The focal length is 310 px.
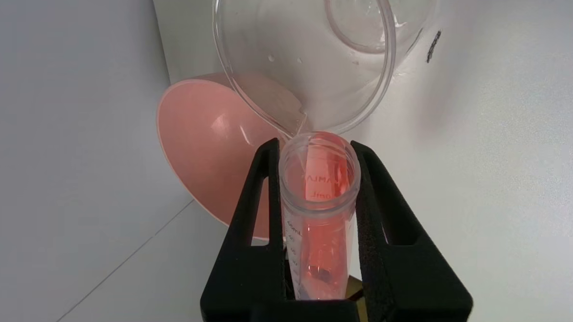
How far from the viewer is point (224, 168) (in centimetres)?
31.6

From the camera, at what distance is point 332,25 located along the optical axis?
21.5cm

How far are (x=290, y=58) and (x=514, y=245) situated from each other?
0.233m

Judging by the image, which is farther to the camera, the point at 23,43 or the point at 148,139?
the point at 148,139

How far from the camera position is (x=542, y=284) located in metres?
0.248

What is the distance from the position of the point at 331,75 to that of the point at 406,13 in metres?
0.069

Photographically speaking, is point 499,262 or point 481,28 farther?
point 499,262

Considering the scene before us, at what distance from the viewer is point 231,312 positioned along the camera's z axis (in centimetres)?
6.5

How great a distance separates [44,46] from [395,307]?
283 mm

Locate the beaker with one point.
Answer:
(317, 63)

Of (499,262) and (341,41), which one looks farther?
(499,262)

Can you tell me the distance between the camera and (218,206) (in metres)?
0.304

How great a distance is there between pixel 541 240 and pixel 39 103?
39.6cm

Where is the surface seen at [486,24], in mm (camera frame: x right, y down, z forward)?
(114, -77, 173)

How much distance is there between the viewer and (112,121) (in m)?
0.298

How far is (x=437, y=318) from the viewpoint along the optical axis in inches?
2.48

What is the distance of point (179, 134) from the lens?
0.925ft

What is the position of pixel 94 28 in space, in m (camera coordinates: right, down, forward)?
(-0.157, -0.109, 0.253)
